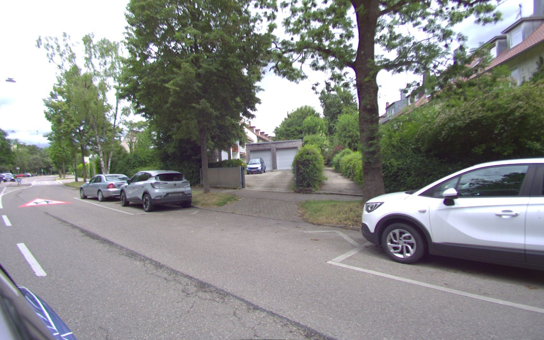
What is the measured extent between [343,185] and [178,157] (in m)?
11.3

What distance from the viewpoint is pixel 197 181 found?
20871mm

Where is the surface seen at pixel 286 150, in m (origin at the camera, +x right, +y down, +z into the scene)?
(1.93, -1.95, 30.05)

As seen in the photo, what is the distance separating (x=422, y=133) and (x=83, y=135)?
36170mm

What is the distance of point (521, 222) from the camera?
11.4 feet

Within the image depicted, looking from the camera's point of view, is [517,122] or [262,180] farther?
[262,180]

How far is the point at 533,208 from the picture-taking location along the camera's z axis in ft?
11.2

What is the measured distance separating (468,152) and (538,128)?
2.20 meters

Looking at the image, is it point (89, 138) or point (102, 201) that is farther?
point (89, 138)

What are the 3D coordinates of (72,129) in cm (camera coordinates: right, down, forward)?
(-2073, -411, 2996)

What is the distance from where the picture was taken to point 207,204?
11880mm

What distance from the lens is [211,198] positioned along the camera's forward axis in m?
12.8

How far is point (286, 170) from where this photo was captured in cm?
3007

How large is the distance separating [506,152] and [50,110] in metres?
36.9

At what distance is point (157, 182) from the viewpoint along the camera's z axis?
1076cm

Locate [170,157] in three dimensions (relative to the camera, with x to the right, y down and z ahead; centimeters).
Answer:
(-779, -91, 2255)

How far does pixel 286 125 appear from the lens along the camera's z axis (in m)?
39.2

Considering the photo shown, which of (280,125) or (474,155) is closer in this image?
(474,155)

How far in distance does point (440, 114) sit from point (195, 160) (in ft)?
49.9

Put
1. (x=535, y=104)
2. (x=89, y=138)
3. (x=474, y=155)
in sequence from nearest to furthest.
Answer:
(x=535, y=104) < (x=474, y=155) < (x=89, y=138)

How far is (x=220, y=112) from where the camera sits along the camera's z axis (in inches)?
437

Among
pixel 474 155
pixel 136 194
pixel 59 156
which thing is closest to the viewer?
pixel 474 155

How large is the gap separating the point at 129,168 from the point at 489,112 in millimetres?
32133
